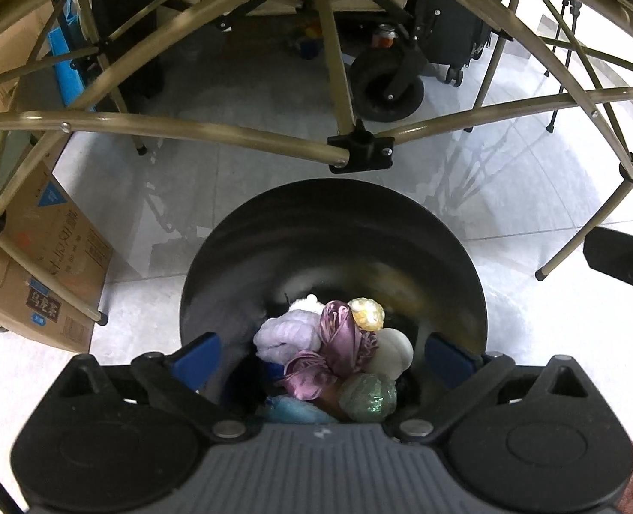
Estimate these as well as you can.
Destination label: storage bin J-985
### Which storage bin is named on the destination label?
Bin J-985

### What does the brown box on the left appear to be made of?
It appears to be made of cardboard.

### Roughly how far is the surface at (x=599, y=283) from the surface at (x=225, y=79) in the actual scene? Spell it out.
forty-five inches

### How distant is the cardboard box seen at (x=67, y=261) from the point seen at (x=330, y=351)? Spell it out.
seventeen inches

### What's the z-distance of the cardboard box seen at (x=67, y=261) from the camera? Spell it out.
sixteen inches

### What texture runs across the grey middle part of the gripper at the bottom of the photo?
Parallel ridges

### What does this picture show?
A gripper is poised over a round dark container holding a pile of colourful soft-looking items, on a tiled floor with metal tube frames around it.

